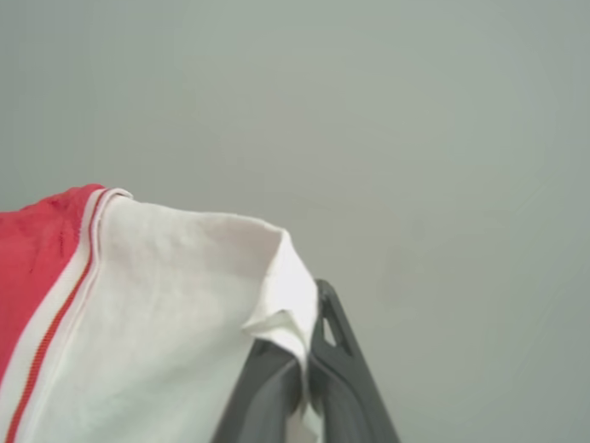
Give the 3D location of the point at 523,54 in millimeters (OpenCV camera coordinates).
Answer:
(181, -132, 339)

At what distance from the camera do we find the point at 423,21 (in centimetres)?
35.5

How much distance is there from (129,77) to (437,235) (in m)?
0.370

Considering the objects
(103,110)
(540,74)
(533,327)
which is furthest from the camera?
(103,110)

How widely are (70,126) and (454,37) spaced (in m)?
0.426

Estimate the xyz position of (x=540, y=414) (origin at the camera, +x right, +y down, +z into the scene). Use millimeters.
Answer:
(266, 208, 437)

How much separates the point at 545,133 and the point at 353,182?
176 millimetres

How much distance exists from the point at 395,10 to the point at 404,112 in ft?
0.285

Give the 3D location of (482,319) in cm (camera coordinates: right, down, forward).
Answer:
(19.8, 10.4, 43.9)

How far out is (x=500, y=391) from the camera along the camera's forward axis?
0.450m

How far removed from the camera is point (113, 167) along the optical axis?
19.87 inches

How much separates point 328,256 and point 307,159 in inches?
4.39

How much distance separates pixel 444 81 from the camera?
0.378 meters

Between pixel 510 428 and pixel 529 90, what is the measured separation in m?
0.362

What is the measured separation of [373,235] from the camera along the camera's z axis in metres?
0.454

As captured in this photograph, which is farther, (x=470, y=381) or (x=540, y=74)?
(x=470, y=381)

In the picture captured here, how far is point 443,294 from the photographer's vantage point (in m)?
0.449

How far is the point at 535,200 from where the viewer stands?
0.389 m

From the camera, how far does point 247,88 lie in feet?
1.424

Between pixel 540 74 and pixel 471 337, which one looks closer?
pixel 540 74

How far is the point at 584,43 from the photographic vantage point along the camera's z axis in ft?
1.059

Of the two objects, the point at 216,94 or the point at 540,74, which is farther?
the point at 216,94

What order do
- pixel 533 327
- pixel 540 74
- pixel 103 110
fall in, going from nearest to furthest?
pixel 540 74, pixel 533 327, pixel 103 110
